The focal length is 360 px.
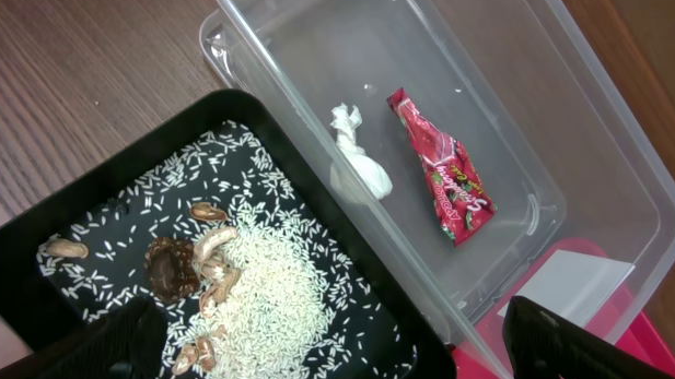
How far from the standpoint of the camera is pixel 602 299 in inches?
9.44

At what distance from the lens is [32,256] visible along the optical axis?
223 mm

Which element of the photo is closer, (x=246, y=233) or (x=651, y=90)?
(x=246, y=233)

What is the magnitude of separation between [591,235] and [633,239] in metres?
0.036

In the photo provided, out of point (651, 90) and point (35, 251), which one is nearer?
point (35, 251)

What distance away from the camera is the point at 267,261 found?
0.862ft

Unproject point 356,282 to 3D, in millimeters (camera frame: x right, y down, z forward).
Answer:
(15, 73, 280)

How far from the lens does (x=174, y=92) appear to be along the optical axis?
25.6 cm

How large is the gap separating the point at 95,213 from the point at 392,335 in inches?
9.29

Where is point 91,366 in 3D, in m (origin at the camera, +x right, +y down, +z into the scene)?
(-0.048, 0.035, 0.068)

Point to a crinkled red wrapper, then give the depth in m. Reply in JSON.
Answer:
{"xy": [442, 173], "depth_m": 0.288}

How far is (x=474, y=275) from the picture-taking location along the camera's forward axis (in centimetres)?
31.0

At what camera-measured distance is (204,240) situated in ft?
0.818

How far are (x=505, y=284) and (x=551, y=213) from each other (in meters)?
0.082

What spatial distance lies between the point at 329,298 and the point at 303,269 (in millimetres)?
31

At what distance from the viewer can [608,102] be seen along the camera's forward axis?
240 millimetres

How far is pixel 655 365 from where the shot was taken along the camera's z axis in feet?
1.174

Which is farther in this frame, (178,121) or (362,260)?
(362,260)

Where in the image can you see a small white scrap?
[360,167]
